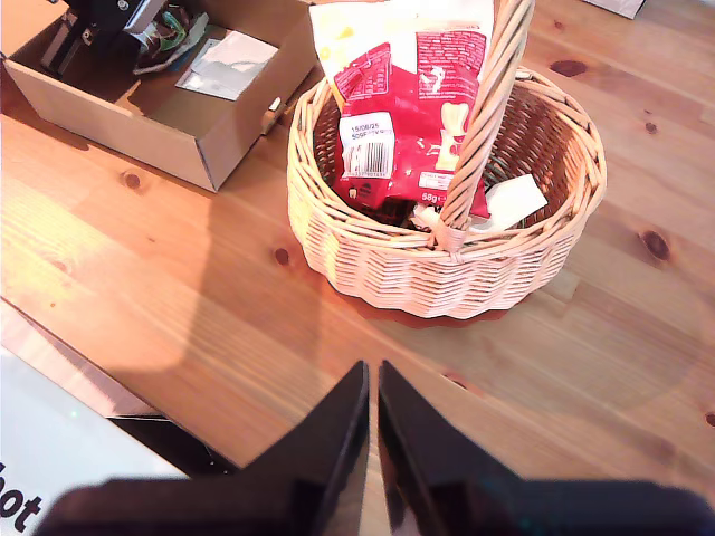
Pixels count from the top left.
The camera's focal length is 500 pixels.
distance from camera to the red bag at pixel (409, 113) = 325mm
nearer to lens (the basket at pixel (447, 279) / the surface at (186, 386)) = The basket at pixel (447, 279)
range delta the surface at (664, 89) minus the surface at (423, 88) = 229mm
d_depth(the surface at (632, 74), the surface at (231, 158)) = 108mm
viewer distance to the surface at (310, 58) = 516mm
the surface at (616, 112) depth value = 532mm
